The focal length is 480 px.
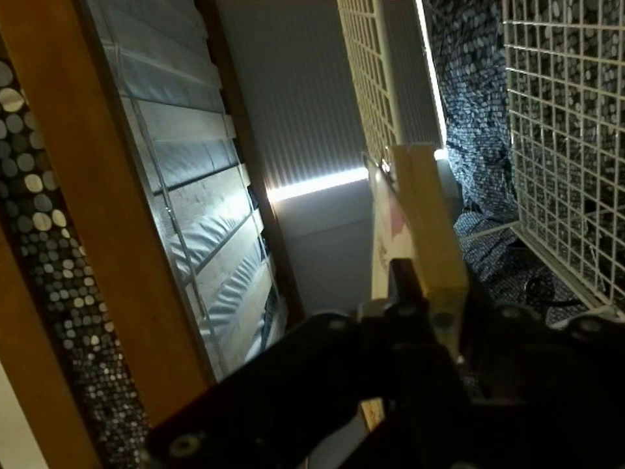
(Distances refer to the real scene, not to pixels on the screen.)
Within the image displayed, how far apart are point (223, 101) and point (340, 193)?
1.634 feet

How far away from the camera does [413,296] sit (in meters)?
0.135

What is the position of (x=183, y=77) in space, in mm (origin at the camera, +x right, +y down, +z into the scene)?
(-306, -373, 1160)

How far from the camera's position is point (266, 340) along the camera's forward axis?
4.175 feet

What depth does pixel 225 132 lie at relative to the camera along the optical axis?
145.1 centimetres

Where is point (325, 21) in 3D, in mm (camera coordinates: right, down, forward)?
(44, -712, 1602)

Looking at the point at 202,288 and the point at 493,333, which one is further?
the point at 202,288

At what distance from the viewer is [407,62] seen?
1.655 metres

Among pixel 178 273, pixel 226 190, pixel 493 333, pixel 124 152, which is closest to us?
pixel 493 333

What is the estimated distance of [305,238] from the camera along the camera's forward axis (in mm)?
1726

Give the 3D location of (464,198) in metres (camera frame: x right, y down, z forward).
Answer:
(0.484, -0.113, 1.492)

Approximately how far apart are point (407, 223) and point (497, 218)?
114.7 cm

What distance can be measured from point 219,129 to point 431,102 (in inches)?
30.23

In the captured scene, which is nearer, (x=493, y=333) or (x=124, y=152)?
(x=493, y=333)

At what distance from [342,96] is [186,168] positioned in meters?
0.821

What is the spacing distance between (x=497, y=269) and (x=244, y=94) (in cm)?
103.4

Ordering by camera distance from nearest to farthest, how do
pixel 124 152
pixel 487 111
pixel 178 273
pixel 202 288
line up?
pixel 124 152
pixel 178 273
pixel 202 288
pixel 487 111

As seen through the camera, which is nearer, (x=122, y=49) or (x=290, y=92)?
(x=122, y=49)

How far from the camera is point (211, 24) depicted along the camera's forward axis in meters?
1.585

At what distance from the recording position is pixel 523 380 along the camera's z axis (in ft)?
0.311

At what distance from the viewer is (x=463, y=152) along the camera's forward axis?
4.583ft

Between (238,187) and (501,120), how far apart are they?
753mm

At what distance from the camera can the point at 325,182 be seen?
1692mm
